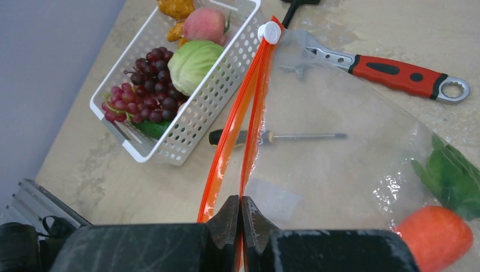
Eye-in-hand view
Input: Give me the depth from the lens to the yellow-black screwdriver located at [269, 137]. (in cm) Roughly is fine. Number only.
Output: 36
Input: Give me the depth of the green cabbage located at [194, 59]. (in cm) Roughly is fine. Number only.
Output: 36
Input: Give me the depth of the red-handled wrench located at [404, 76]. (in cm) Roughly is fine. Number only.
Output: 31
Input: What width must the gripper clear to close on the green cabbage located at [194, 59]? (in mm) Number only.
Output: 86
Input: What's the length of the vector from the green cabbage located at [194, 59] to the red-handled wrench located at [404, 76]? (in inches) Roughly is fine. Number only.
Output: 11
